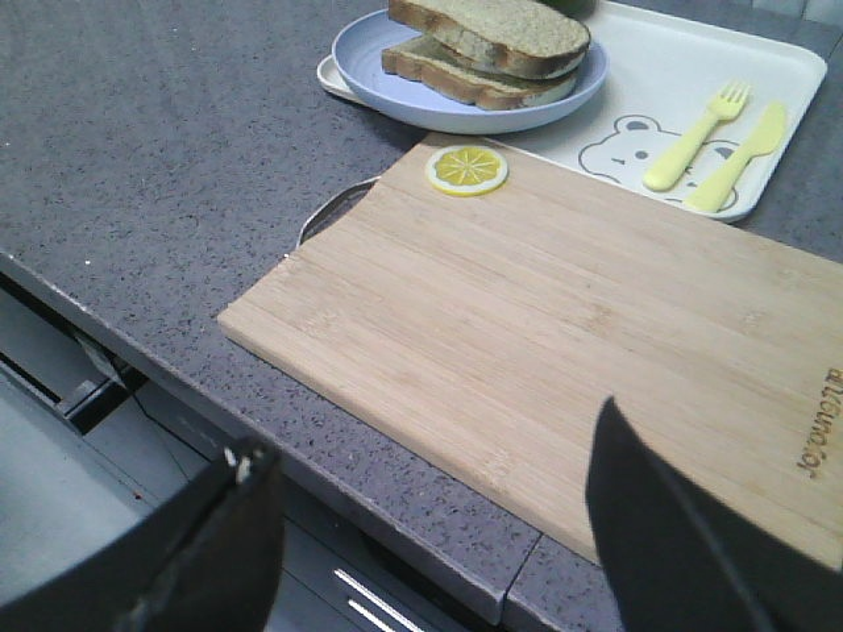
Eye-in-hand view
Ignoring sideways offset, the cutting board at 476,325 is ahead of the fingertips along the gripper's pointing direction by 243 millimetres.
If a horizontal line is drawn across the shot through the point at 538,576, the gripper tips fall above it.
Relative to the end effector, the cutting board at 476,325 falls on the right.
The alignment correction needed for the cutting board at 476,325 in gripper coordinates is 29 millimetres to the right and 72 millimetres down.
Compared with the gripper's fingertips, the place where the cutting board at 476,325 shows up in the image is higher.
